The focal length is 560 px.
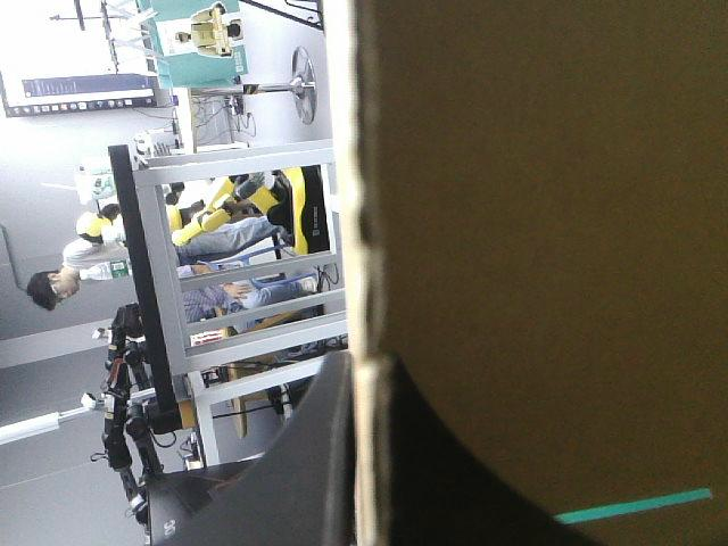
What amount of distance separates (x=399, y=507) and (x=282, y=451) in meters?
0.021

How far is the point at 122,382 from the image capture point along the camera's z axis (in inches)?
66.25

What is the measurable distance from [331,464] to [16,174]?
15.921 feet

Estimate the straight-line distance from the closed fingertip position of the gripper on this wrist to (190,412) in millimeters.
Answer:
1803

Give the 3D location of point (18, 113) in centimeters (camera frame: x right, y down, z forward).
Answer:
(-253.2, -97.9, 423.0)

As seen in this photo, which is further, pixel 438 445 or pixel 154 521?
pixel 154 521

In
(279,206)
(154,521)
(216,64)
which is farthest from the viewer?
(279,206)

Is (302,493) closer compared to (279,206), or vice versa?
(302,493)

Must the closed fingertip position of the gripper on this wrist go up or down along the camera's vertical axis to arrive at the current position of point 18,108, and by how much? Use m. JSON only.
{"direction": "up", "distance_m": 1.042}

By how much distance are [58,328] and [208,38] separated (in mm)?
2994

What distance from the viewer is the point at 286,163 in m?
1.611

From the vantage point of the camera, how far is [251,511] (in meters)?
0.065

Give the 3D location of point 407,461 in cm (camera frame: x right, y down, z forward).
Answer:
(0.7, 2.9, 7.6)

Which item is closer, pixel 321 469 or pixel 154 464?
pixel 321 469

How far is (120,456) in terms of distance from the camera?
5.097 feet

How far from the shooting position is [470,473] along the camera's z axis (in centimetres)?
7.3

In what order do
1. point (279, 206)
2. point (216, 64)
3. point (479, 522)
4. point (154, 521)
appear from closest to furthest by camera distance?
point (479, 522)
point (154, 521)
point (216, 64)
point (279, 206)

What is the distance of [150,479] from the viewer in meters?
1.583

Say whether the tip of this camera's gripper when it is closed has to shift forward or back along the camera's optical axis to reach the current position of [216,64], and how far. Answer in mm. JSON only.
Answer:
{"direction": "forward", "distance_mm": 2100}

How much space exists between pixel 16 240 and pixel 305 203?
243.1cm

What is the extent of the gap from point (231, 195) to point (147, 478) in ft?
6.647

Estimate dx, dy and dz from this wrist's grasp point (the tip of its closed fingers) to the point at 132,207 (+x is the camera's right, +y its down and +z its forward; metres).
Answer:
(-0.589, -0.127, 1.346)

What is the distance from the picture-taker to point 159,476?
1600 mm

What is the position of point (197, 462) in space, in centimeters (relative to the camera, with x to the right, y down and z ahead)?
(-51.1, 69.0, 179.2)

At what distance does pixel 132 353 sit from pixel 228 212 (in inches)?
62.76

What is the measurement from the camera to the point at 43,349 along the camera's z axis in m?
4.160

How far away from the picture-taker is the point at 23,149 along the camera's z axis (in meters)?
4.222
